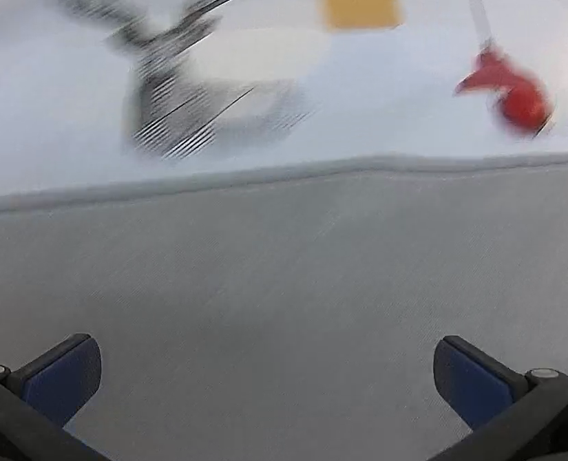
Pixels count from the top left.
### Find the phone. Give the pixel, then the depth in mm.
can't see any phone

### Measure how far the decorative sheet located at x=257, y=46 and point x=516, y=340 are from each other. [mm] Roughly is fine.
about 261 mm

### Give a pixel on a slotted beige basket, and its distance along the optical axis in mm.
not in the image

